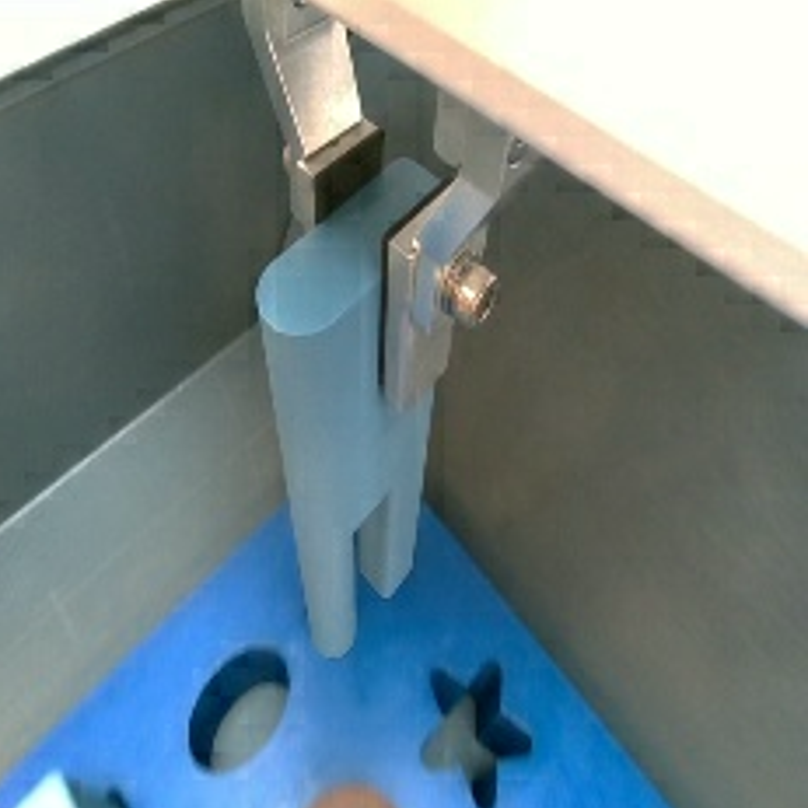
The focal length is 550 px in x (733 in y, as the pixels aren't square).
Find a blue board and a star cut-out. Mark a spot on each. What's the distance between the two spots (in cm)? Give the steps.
Blue board: at (365, 715), depth ≈ 22.7 cm
Star cut-out: at (473, 736), depth ≈ 23.7 cm
Offset across the image ≈ 4.9 cm
Depth offset = 23.7 − 22.7 = 1.0 cm
Distance = √(offset across the image² + depth offset²) = √(4.9² + 1.0²) = 5.0 cm
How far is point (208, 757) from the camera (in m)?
0.25
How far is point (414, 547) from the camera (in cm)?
25.9
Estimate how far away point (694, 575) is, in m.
0.24
